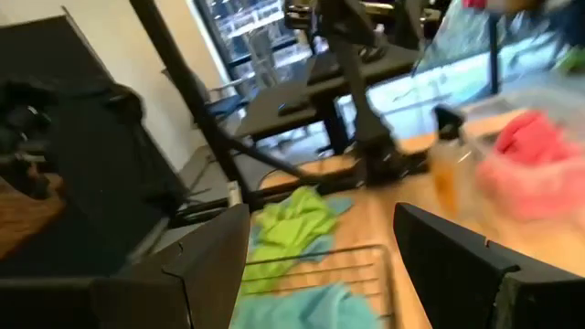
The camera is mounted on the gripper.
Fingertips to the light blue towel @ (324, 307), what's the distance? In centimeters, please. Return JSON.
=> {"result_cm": 36.9}
